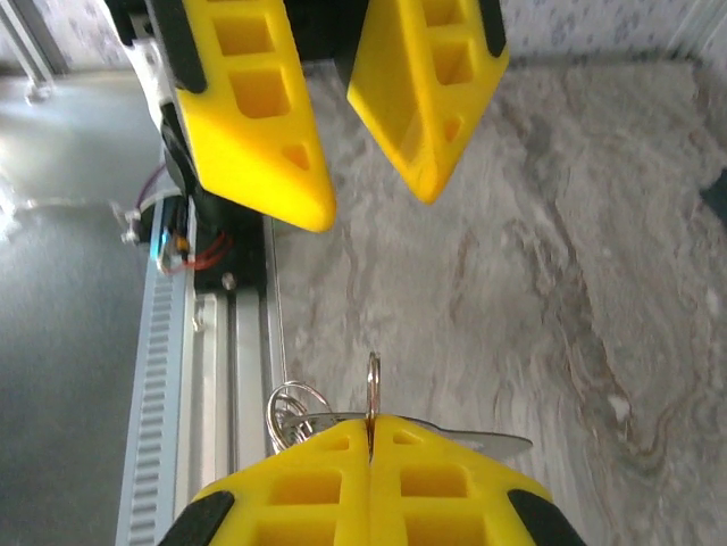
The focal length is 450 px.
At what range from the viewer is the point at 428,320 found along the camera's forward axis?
434 millimetres

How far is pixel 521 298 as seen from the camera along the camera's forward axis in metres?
0.454

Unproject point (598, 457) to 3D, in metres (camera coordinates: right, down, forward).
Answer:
(0.195, 0.155, 0.369)

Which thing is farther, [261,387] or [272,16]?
[261,387]

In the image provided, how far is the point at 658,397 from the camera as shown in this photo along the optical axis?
401mm

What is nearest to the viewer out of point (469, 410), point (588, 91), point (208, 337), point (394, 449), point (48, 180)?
point (394, 449)

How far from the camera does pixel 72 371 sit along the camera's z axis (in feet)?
1.272

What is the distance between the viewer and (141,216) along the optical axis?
48.6cm

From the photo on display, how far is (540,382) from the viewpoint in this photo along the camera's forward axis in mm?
404

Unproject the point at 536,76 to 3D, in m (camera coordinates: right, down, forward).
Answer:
(0.267, -0.306, 0.685)

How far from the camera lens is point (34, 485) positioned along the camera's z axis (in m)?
0.337

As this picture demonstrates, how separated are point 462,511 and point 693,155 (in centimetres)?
71.8

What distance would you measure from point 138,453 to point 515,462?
307 millimetres

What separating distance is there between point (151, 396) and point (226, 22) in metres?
0.366

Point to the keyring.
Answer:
(373, 385)

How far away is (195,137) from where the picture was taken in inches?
3.62

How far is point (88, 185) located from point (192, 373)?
27.8 centimetres

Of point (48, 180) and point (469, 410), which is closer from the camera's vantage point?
point (469, 410)
